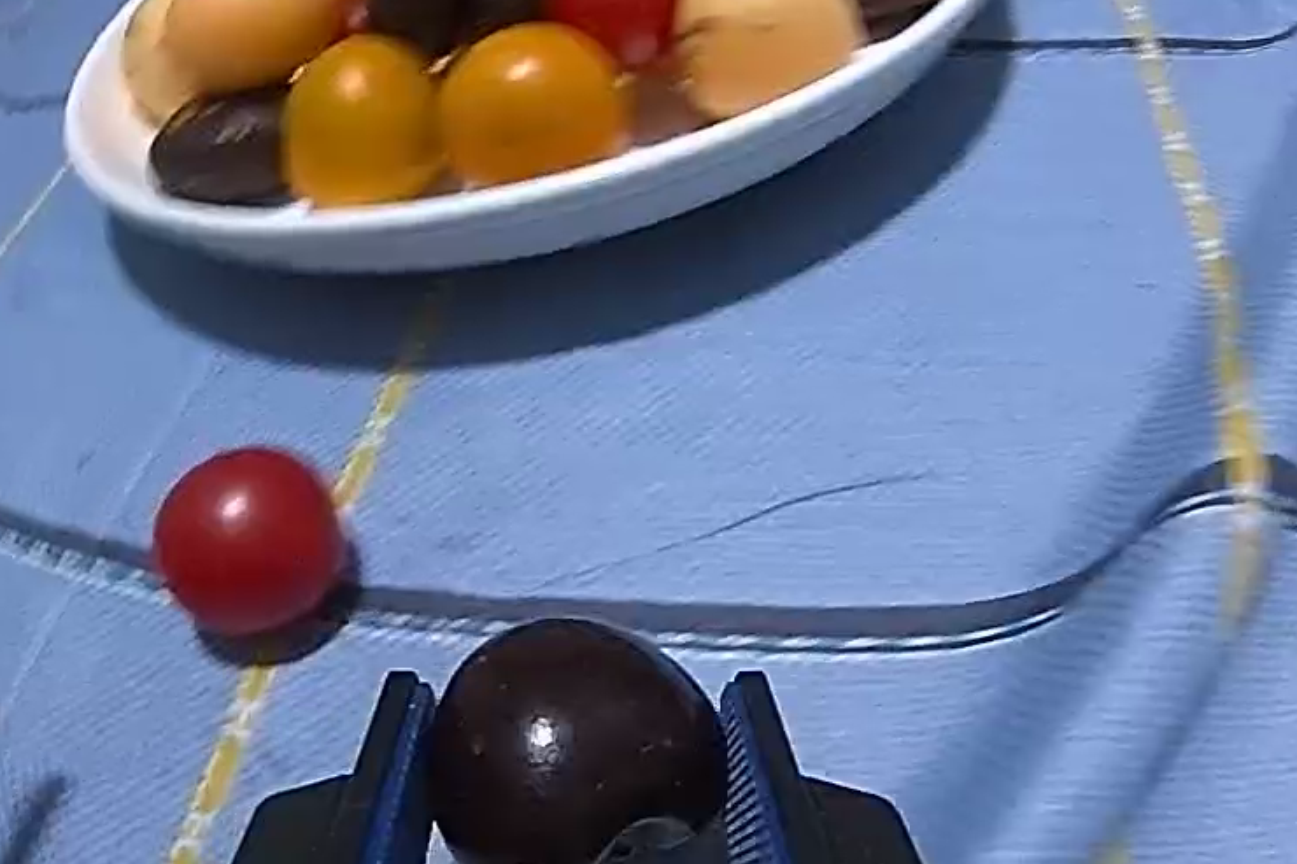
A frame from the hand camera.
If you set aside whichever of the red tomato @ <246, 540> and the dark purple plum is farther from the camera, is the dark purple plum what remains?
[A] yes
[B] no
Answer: A
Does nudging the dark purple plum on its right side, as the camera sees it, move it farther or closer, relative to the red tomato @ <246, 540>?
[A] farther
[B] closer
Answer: B
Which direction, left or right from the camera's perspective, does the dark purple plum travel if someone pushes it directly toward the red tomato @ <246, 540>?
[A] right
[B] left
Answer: B
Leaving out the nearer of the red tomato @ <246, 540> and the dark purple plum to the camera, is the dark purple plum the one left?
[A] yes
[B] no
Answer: B
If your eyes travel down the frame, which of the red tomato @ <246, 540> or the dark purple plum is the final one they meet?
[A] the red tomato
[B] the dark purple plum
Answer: B
